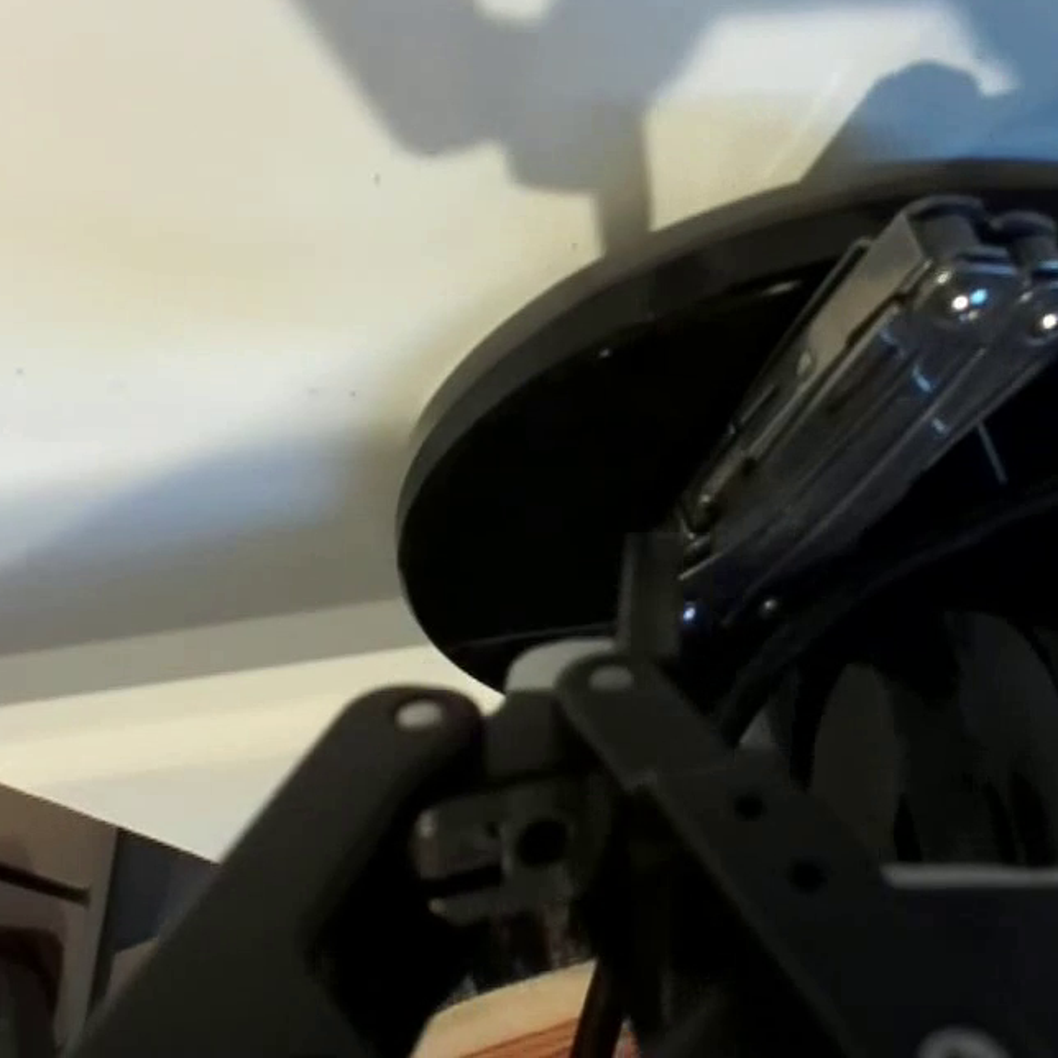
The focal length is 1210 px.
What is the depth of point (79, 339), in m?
0.200
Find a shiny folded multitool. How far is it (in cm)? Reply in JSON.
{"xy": [864, 409], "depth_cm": 17.4}
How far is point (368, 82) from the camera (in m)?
0.166
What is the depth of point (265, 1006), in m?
0.082
